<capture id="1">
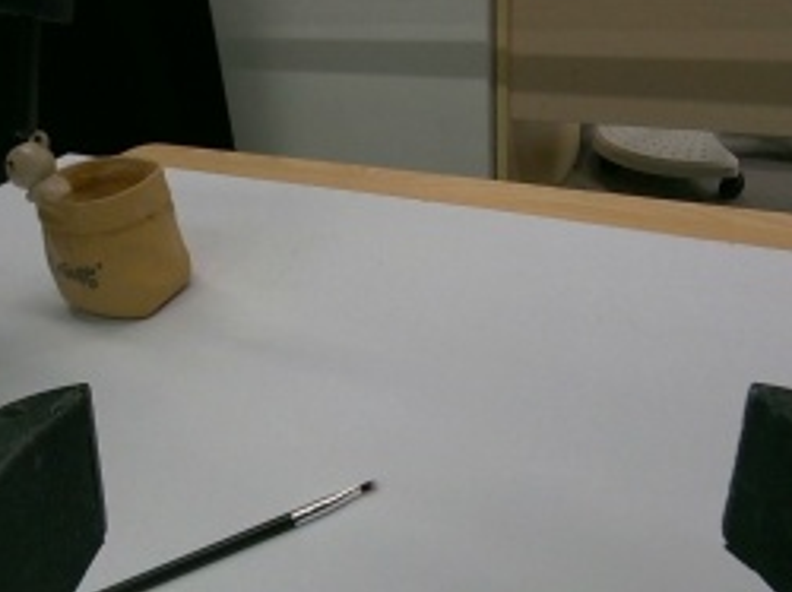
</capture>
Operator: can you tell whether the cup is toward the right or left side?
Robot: left
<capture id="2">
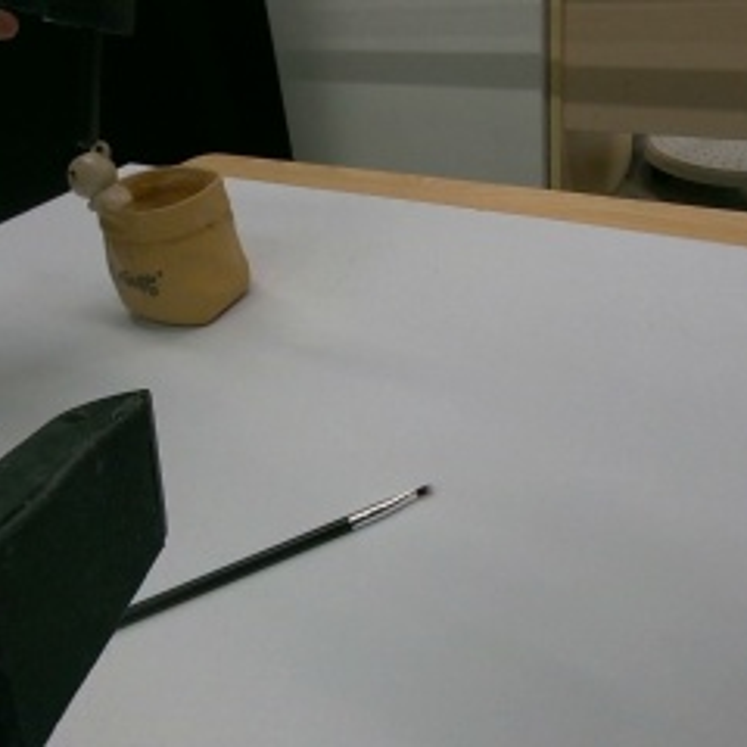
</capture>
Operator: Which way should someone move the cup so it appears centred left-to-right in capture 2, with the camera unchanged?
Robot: right
